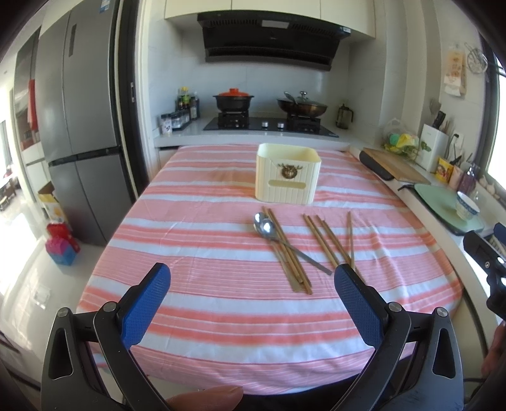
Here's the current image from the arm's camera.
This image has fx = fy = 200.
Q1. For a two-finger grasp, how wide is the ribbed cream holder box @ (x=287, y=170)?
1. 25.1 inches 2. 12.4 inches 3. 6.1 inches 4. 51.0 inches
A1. 3

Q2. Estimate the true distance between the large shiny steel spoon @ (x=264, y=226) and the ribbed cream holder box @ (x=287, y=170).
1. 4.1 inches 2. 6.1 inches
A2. 2

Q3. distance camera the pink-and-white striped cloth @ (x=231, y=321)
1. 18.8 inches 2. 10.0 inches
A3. 2

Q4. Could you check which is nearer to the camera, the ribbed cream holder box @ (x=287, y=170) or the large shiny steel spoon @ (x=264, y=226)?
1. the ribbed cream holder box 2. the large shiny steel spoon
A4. 2

